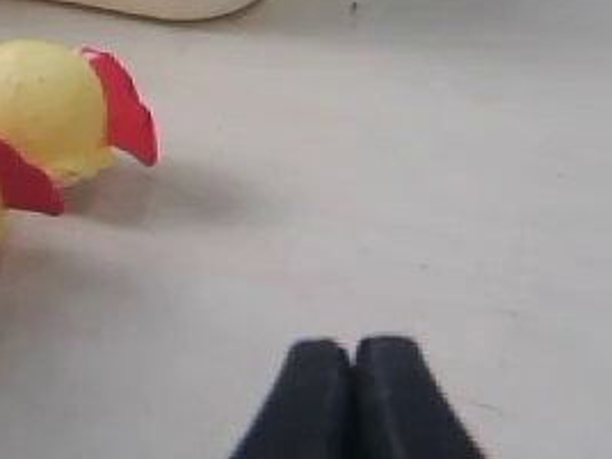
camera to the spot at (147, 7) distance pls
Roughly 50.2 cm from the viewpoint.
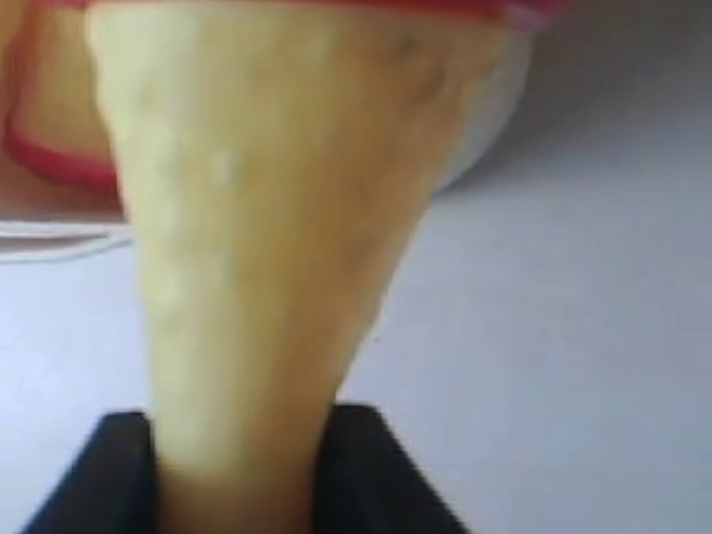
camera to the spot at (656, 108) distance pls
Roughly 28.6 cm from the viewpoint.
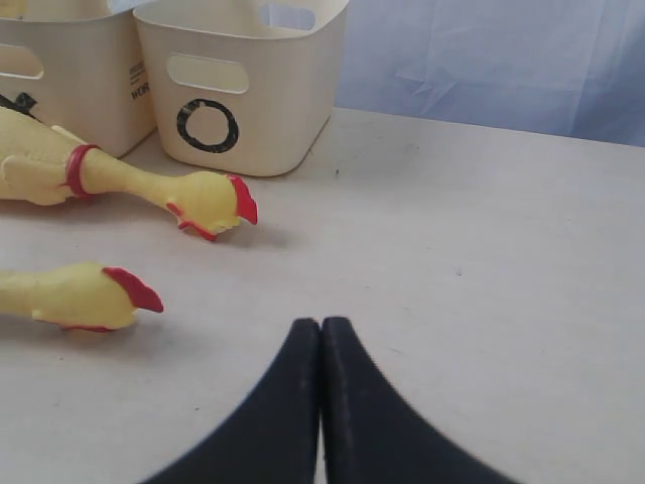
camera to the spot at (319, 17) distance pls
Roughly 62.5 cm from the viewpoint.
